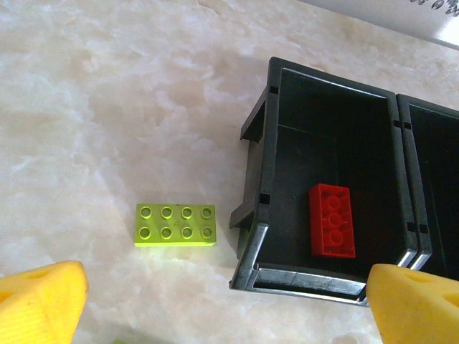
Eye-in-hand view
If the red brick near (332, 220) is the target, which direction of camera turn would correct the aim, right or left? right
If a spotlight crossed the photo starting at the right edge, would it light the red brick near (332, 220) before or after lighting the centre? before
